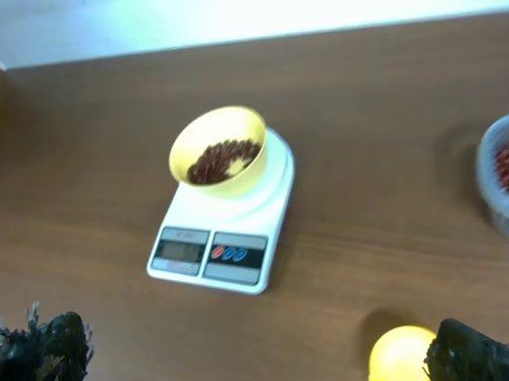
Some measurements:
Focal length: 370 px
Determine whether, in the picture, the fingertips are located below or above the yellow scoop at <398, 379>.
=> above
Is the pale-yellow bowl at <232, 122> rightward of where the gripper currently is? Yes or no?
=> no
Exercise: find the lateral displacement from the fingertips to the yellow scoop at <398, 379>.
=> right 10.6 cm
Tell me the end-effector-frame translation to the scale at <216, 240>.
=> left 5.5 cm, then down 14.6 cm, then forward 29.5 cm
